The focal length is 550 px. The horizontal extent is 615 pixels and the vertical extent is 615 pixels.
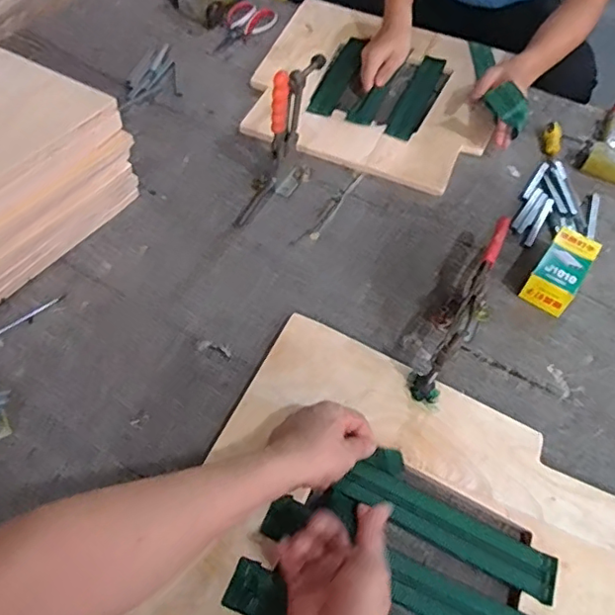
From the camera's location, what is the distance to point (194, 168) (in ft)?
3.000

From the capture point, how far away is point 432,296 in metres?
0.792

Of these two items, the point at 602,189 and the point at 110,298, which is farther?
the point at 602,189

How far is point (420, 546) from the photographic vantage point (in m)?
0.588

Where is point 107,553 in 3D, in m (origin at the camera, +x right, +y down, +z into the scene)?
(-0.142, 0.174, 0.390)

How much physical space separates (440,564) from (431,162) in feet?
2.094

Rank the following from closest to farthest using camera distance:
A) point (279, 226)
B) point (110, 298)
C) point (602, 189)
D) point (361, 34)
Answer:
1. point (110, 298)
2. point (279, 226)
3. point (602, 189)
4. point (361, 34)

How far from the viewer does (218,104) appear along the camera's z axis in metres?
0.997

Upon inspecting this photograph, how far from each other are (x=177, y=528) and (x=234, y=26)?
40.98 inches

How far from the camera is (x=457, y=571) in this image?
57.3 cm

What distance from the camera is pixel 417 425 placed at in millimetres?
655

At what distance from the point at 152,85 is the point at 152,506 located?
0.833m

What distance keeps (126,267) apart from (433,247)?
1.504 feet

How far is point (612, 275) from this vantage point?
829mm

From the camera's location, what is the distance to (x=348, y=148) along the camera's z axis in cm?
94.7

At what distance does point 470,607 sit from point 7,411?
546 millimetres

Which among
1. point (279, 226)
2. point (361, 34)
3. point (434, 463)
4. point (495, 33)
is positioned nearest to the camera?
point (434, 463)

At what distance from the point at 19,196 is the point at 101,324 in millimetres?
184

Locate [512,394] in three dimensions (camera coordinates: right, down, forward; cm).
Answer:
(26.2, 11.1, 70.4)

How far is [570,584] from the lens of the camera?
0.556m

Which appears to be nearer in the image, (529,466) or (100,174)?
(529,466)

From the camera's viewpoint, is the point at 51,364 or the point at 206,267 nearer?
the point at 51,364

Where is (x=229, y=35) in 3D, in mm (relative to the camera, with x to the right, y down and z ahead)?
(-160, -561, 1135)
